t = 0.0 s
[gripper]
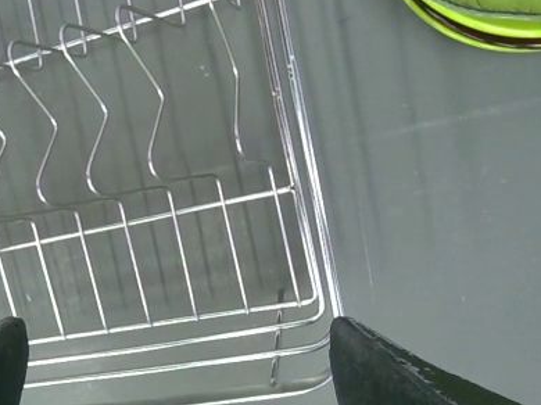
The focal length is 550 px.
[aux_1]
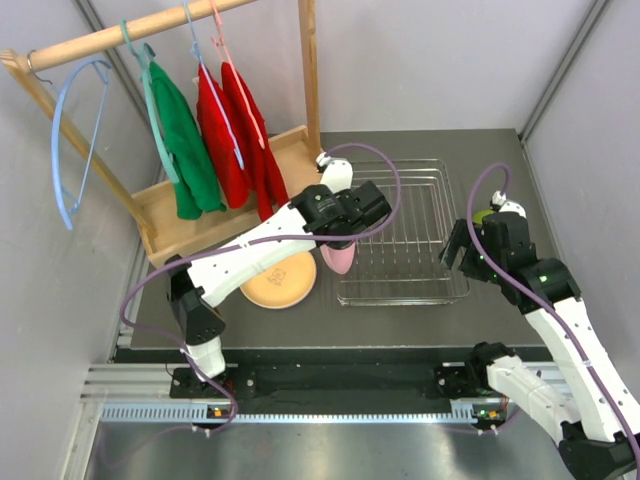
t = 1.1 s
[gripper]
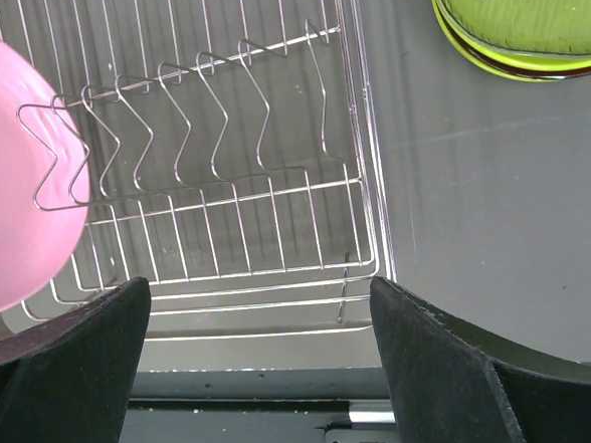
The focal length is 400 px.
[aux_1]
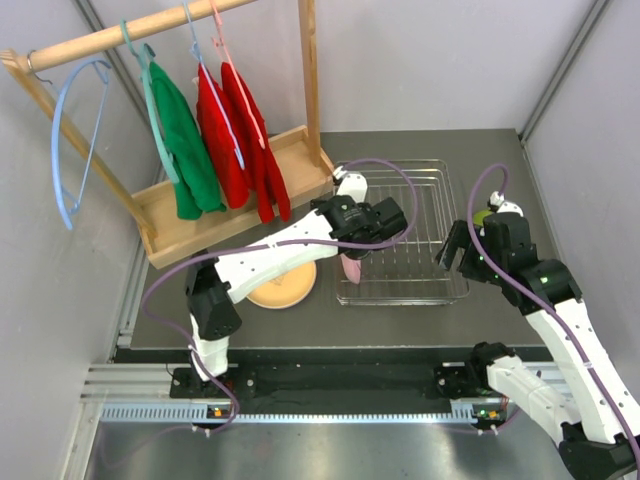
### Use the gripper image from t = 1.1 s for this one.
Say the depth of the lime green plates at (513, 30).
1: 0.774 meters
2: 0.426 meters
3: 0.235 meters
3

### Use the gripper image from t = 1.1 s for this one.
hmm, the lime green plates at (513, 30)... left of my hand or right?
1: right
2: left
1

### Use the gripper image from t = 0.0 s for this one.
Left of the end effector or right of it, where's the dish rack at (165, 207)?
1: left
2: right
1

